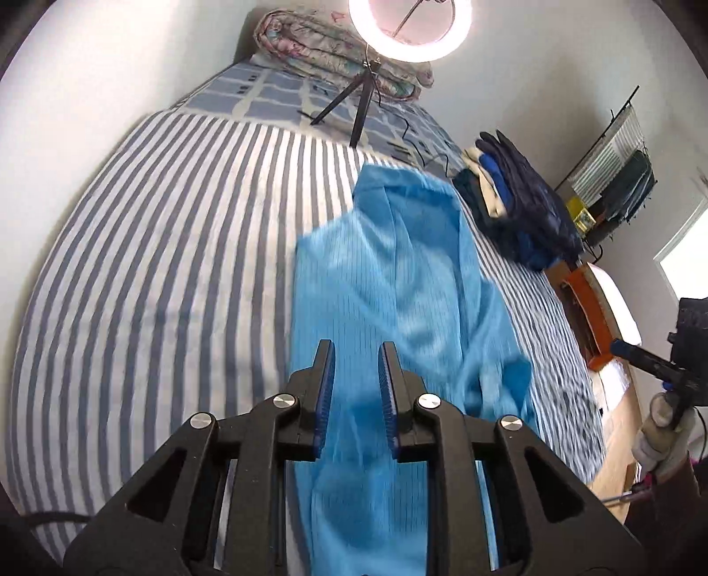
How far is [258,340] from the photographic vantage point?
236 mm

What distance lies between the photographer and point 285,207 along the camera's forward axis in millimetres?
347

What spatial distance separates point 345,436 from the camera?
19.8 centimetres

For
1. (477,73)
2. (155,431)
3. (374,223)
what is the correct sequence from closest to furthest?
(155,431) < (374,223) < (477,73)

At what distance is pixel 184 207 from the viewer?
0.276 metres

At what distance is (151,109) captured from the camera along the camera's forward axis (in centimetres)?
32.3

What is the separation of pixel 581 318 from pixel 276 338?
203.1 centimetres

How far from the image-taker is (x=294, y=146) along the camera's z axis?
1.465 ft

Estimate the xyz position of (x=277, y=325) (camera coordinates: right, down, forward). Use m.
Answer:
(-0.074, 0.044, 0.253)

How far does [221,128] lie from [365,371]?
46.2 cm

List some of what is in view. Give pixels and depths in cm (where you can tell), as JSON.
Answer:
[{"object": "rolled quilt", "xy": [336, 58], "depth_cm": 81.2}, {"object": "striped bed", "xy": [168, 265], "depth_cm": 23.0}, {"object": "ring light", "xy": [409, 26]}, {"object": "hanging rack", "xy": [620, 177]}, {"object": "large light-blue garment", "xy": [398, 283], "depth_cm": 32.3}]

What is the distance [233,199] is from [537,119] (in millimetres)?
2178

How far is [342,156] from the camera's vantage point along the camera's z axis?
0.488m

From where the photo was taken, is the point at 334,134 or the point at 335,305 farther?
the point at 334,134

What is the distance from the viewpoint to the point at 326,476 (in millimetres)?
171

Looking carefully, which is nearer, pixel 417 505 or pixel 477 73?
pixel 417 505

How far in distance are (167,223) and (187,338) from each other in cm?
14.3

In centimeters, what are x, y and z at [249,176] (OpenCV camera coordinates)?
(-15.2, -14.9, 35.5)
